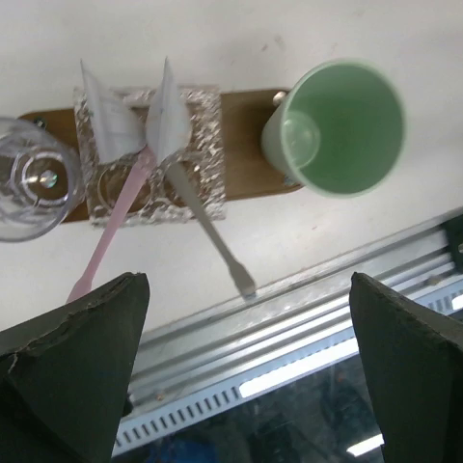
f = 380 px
Camera-to-mint-green cup range (metres)? A rough figure will do. -> 0.35 meters
In which direction and by how much should the end effector translate sideways to align with the pink toothbrush (metres)? A rough figure will do. -> 0.08 meters to the left
how far do the fingers have to go forward to get to the pink toothbrush
[metres] A rough figure will do. -> 0.13 meters
Tell me whether the mint-green cup is left or right of the end effector. -> Right
